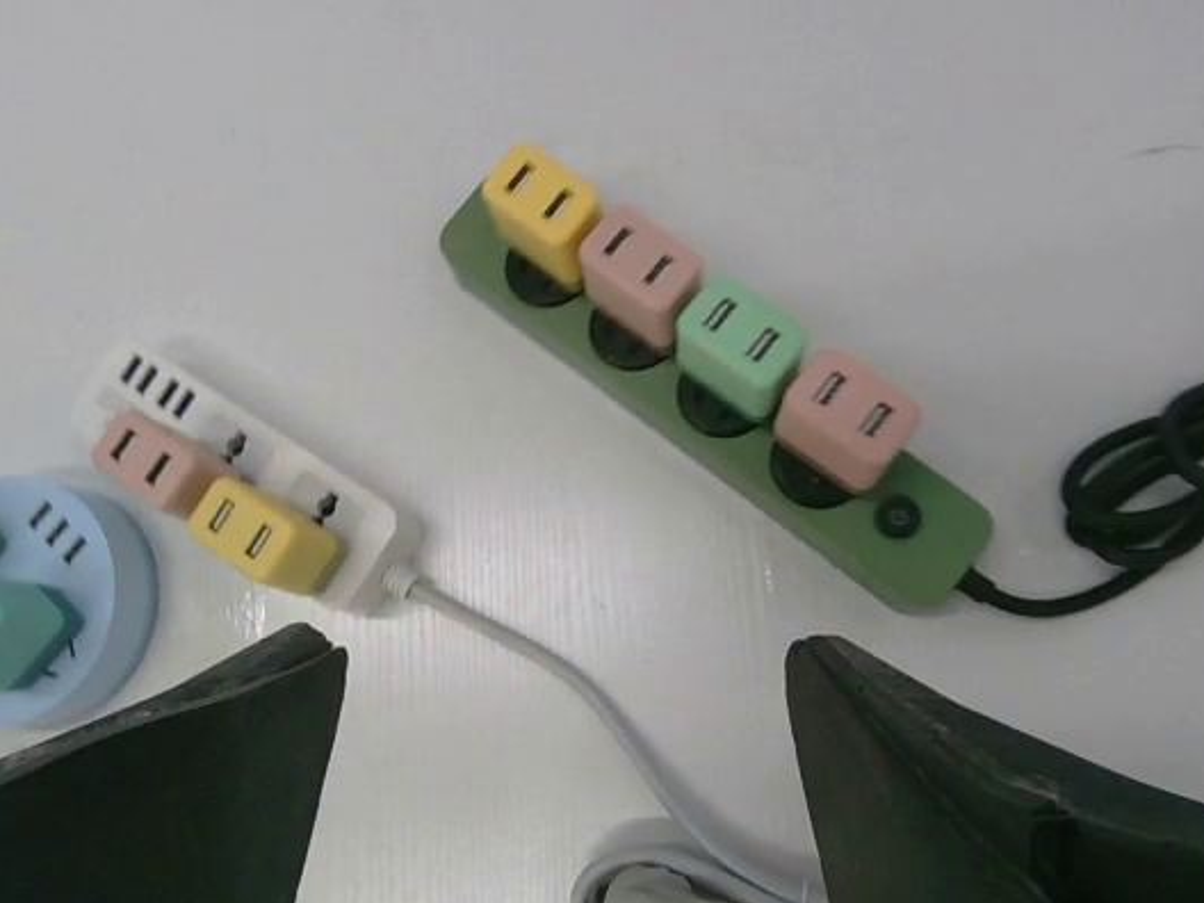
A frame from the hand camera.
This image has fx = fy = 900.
**Question:** How long is the yellow plug at [240, 523] physically? A rough figure will do.
**Answer:** 2 in

**Question:** The yellow plug at [240, 523] — how wide is it in reality? A rough figure will do.
**Answer:** 1 in

**Question:** Give me the depth of the yellow plug at [240, 523]. A rough figure will do.
**Answer:** 13 in

